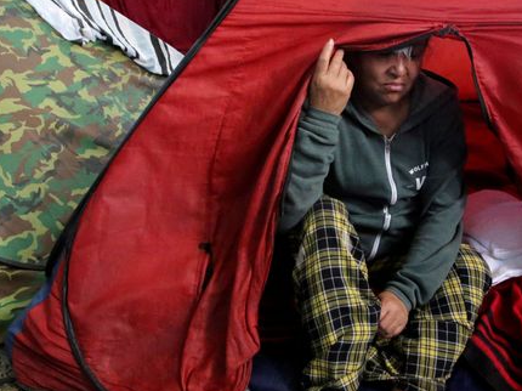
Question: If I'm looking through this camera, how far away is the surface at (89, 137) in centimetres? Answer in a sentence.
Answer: Measured from the camera, the surface at (89, 137) is 194 centimeters away.

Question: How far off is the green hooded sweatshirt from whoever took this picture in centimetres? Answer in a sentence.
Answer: The green hooded sweatshirt lies at roughly 140 centimeters from the camera.

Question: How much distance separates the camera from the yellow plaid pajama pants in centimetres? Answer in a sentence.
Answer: In this image, the depth of the yellow plaid pajama pants is roughly 127 centimeters.

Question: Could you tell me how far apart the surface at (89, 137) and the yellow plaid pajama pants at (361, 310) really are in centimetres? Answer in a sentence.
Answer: The estimated distance from the yellow plaid pajama pants at (361, 310) to the surface at (89, 137) is 111 centimeters.

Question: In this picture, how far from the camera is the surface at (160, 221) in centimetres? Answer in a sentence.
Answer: By my estimate, the surface at (160, 221) is 140 centimeters from the camera.

